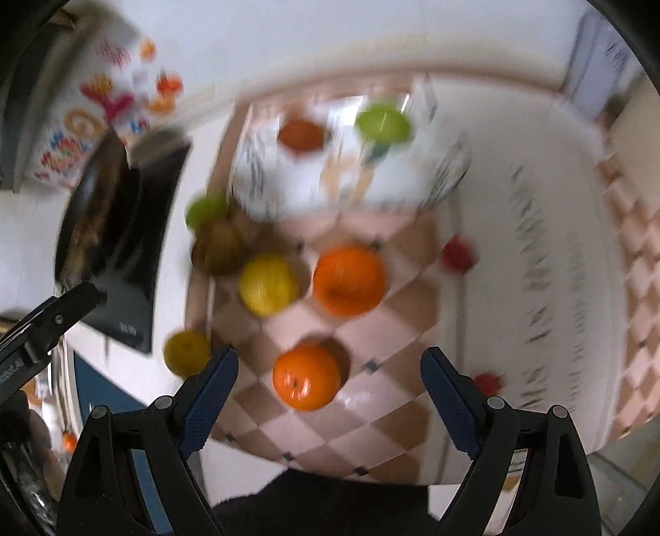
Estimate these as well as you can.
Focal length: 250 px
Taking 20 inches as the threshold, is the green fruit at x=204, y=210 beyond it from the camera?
No
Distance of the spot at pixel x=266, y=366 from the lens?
10.6 inches
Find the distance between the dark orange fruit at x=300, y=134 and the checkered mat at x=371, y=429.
12.6 inches
